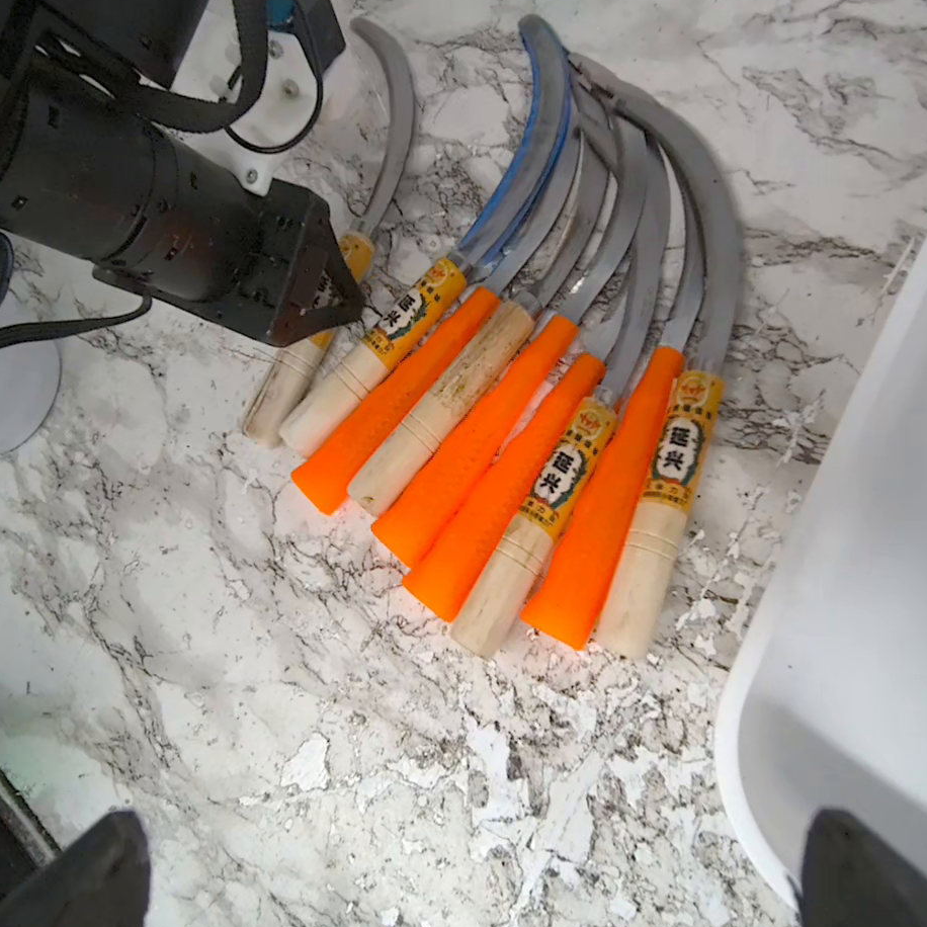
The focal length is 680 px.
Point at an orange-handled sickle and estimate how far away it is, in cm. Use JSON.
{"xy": [366, 426], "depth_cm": 35.9}
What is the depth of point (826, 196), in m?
0.34
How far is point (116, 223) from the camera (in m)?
0.23
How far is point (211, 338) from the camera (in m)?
0.43
